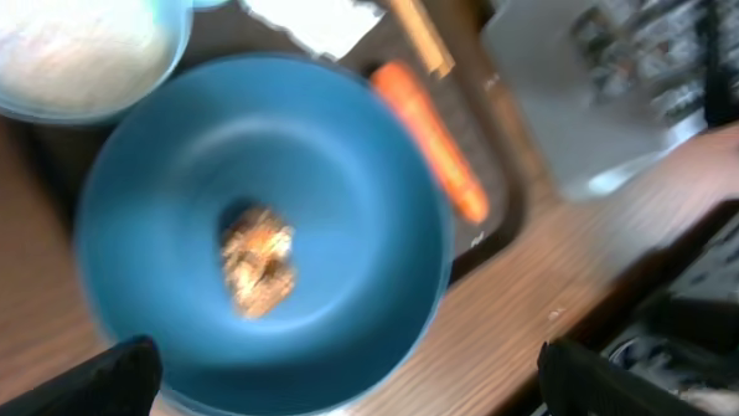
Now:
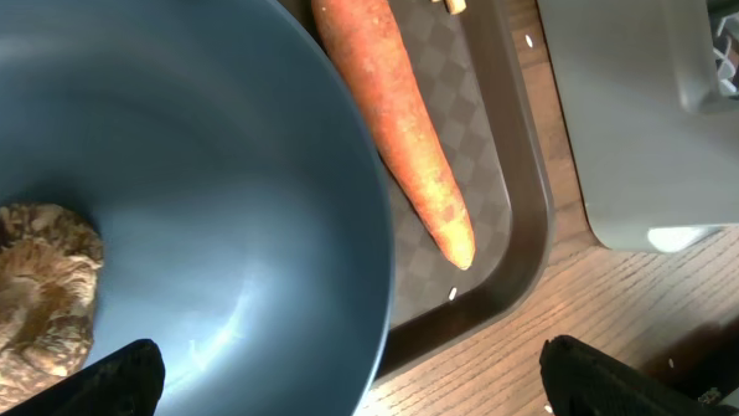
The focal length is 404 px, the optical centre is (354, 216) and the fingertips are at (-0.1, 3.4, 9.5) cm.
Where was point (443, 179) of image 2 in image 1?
[458, 166]
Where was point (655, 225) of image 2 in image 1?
[590, 175]
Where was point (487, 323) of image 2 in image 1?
[502, 253]
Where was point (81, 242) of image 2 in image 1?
[280, 226]
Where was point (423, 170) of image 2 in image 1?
[446, 164]
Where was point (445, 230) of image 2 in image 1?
[465, 198]
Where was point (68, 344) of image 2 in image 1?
[288, 276]
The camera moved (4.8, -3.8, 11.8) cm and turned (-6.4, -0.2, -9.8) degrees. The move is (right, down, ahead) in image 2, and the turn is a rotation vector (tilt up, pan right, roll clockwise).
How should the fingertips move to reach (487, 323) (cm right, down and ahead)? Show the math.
In image 1: (502, 253)
Lens distortion: small
Without the rotation = (502, 253) rotated by (6.4, 0.2, 9.8) degrees = (498, 233)
Parallax in y = 233 - 323 = -90 px
Pixels from centre = 233 - 216 = 17 px
Depth = (focal length * move down - pixels from centre * move ahead) / parallax = (404 * (-3.8) - 17 * 11.8) / (-90) = (-1535.2 - 200.6) / (-90) = -1735.8 / (-90) = 19.3 cm
Right of the camera = (x - centre x) * depth / focal length = (487 - 354) * 19.3 / 404 = 6.4 cm
Down from the camera = (y - centre y) * depth / focal length = (323 - 216) * 19.3 / 404 = 5.1 cm
From the fingertips = (right, down, depth) - fingertips = (6.4, 5.1, 19.3) - (-0.1, 3.4, 9.5) = (6.5, 1.7, 9.8) cm
Is that point where the fingertips would close? no
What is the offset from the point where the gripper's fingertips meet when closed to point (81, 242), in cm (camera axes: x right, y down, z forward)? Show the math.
In image 1: (280, 226)
Lens distortion: small
Without the rotation = (280, 226) rotated by (6.4, 0.2, 9.8) degrees = (284, 168)
Parallax in x = 284 - 81 = 203 px
Pixels from centre = 284 - 354 = -70 px
Depth = (focal length * move right - pixels from centre * move ahead) / parallax = (404 * 4.8 - (-70) * 11.8) / 203 = (1939.2 - (-826)) / 203 = 2765.2 / 203 = 13.6 cm
Right of the camera = (x - centre x) * depth / focal length = (81 - 354) * 13.6 / 404 = -9.2 cm
Down from the camera = (y - centre y) * depth / focal length = (242 - 216) * 13.6 / 404 = 0.9 cm
From the fingertips = (right, down, depth) - fingertips = (-9.2, 0.9, 13.6) - (-0.1, 3.4, 9.5) = (-9.1, -2.5, 4.1) cm
Is that point where the fingertips would close? no
